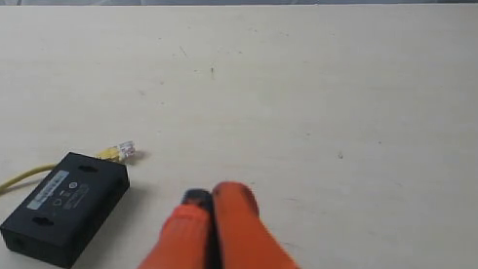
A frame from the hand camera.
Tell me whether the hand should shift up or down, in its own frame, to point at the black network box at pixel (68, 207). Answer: down
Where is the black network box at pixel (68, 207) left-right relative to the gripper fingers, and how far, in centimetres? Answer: left 10.0 cm
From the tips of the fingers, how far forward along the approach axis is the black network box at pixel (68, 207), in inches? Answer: 7.7 in
